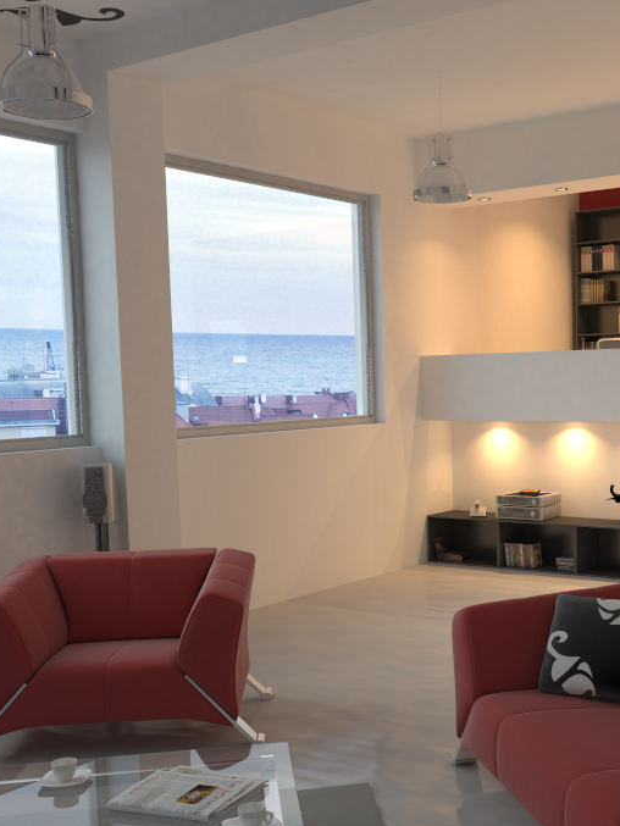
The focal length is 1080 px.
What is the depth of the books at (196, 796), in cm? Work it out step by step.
Endpoints: (107, 807), (265, 780)
Actual span ~ 48.8 cm
Span in the image = sqrt((265 - 107)**2 + (807 - 780)**2) = 160 px
Distance from the camera = focal length * actual span / span in the image = 1080 * 48.8 / 160 = 329.4 cm
